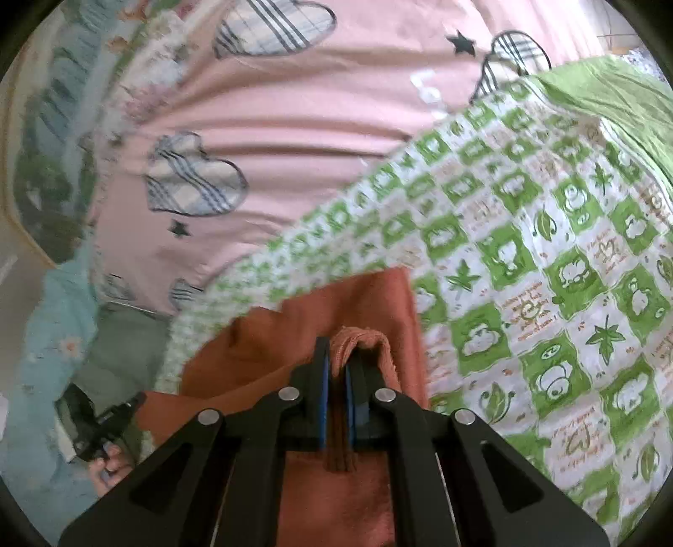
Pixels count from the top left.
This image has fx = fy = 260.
The blanket @ <547, 274> has a depth from the camera of 135 mm.
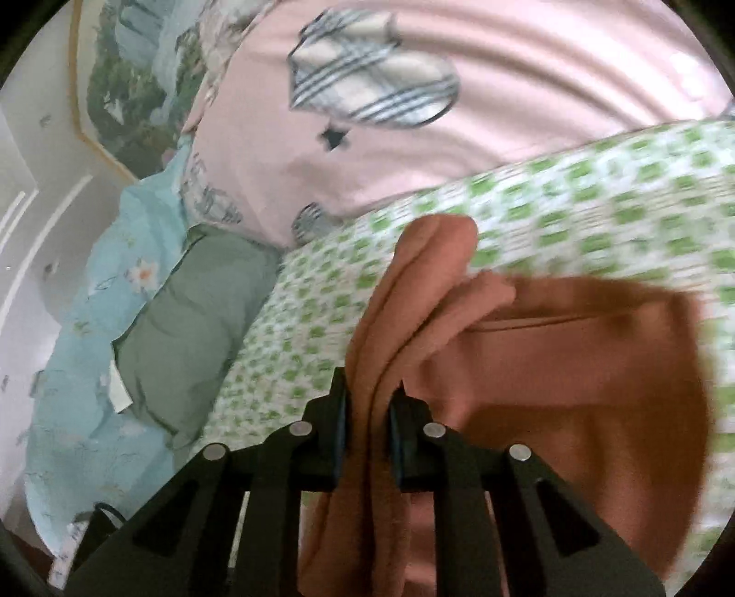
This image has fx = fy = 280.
The spot at pixel <500, 162> has a depth from the camera of 279 mm.
